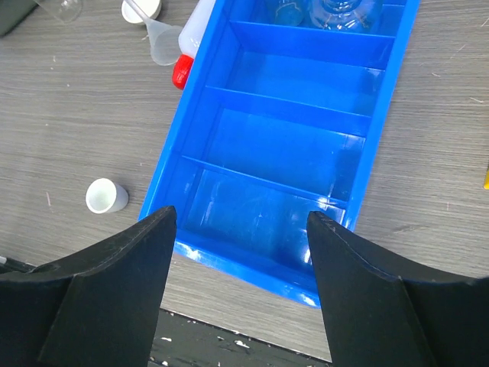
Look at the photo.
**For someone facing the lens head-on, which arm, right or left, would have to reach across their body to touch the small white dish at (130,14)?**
left

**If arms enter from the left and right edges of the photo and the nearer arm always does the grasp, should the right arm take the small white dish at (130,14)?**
no

